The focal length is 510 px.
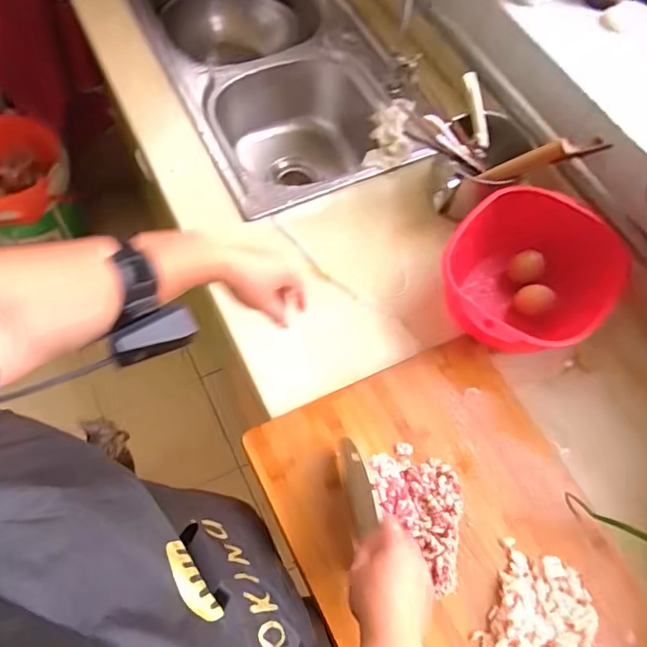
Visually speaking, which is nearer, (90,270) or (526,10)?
(90,270)

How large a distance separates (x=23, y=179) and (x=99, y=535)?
1476 millimetres

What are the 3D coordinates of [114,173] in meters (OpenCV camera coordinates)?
(-0.619, -0.437, 1.522)

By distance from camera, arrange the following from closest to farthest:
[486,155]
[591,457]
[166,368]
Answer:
[591,457], [486,155], [166,368]

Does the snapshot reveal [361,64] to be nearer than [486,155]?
No

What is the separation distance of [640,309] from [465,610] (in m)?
0.451

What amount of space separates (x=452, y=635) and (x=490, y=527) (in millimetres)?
127

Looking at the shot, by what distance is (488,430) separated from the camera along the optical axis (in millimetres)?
665

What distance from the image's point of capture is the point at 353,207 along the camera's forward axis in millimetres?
845

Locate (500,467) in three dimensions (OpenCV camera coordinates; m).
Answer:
(0.217, 0.179, 0.637)

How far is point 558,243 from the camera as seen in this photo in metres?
0.754

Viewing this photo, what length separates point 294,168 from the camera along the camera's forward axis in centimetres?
109.2

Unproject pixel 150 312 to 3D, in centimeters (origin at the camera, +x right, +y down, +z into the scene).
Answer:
(-14.4, -0.8, 41.8)

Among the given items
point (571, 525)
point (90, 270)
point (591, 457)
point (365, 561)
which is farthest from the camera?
point (591, 457)

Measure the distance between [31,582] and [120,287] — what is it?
24.9 centimetres

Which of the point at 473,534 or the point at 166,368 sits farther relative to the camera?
the point at 166,368

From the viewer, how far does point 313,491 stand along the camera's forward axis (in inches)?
23.11

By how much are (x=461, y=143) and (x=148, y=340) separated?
58.8cm

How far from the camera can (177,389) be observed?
4.802 feet

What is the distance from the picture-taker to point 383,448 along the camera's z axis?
2.021ft

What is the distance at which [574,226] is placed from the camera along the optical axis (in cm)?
74.4

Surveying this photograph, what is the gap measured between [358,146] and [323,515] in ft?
2.500

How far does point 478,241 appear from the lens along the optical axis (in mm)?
773
